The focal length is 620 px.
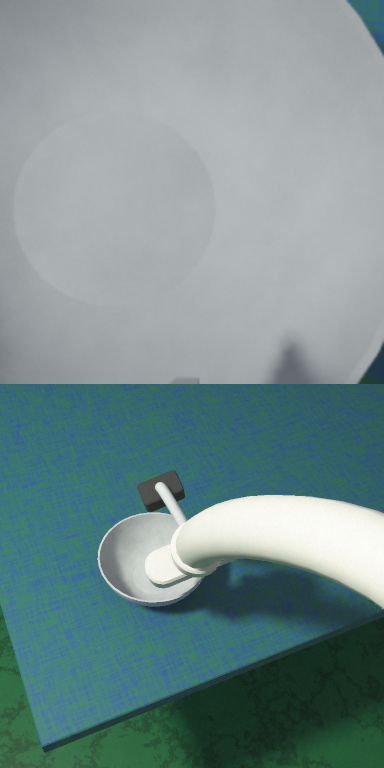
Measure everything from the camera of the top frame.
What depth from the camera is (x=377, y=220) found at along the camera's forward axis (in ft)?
0.632

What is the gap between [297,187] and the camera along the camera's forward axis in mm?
223

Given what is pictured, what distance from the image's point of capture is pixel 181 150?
238mm

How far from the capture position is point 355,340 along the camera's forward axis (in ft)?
0.585

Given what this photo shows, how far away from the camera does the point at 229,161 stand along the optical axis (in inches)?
9.32
